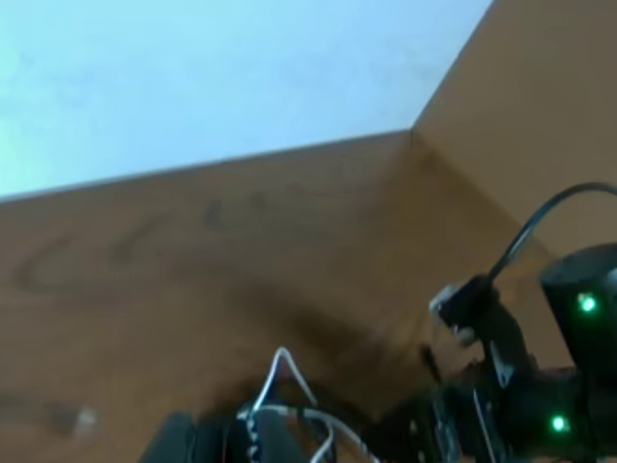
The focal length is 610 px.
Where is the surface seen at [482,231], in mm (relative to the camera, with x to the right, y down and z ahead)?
(265, 0, 983)

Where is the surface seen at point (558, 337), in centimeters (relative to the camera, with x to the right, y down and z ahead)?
(32.8, 14.2, 85.5)

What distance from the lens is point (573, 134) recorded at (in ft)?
3.184

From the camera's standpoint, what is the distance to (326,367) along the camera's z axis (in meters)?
0.621

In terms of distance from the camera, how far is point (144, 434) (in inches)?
18.61

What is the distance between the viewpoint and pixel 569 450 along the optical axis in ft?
1.310

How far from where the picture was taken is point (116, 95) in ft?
1.932

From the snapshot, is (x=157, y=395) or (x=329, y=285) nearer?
(x=157, y=395)

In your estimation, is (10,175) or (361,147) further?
(361,147)

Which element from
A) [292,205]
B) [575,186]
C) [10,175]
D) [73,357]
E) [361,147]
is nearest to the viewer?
[73,357]

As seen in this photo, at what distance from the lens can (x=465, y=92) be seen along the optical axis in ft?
3.488

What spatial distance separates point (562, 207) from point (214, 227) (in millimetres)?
591

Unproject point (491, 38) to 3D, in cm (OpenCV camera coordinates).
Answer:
(29.0, -31.2, 101.8)

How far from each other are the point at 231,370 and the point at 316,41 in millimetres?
424

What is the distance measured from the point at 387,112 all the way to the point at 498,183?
22.1 centimetres

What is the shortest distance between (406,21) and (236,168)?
31.8 cm

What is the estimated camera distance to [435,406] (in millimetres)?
411

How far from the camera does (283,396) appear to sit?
56.7 centimetres

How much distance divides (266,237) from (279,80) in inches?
7.88

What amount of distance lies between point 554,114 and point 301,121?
1.314 ft

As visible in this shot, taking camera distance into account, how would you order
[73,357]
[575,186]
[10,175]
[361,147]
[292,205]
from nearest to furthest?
[73,357], [10,175], [292,205], [575,186], [361,147]

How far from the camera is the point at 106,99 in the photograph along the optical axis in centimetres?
58.3

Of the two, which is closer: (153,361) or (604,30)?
(153,361)
